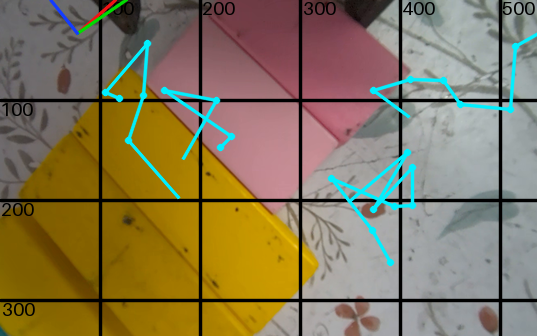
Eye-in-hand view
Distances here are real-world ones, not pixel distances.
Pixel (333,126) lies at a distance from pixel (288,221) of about 1.4 inches.
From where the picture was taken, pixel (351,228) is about 4.0 inches away.
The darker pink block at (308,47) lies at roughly 3.5 inches from the camera.
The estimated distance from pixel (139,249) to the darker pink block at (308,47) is 3.2 inches.
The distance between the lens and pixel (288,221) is 4.0 inches.
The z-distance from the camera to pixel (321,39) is 3.5 inches.
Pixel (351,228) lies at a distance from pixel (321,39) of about 2.4 inches.
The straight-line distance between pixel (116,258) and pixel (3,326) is 2.0 inches.
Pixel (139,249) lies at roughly 3.5 inches from the camera.
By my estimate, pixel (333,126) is 3.4 inches from the camera.
